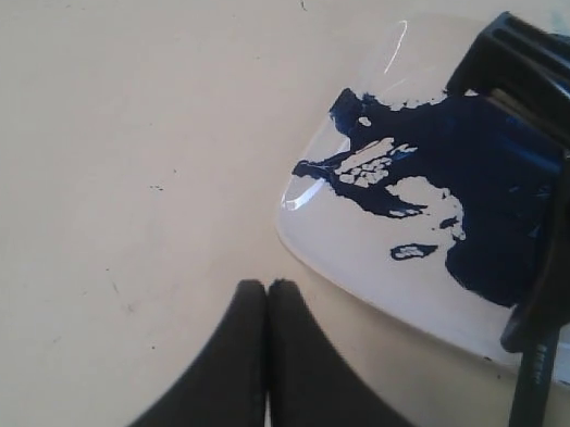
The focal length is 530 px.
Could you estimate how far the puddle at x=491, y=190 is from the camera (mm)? 296
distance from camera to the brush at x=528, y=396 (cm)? 22.7
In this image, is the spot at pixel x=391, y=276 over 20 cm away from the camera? Yes.
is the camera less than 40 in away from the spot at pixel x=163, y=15 Yes.
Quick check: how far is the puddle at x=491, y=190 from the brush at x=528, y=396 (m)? 0.110
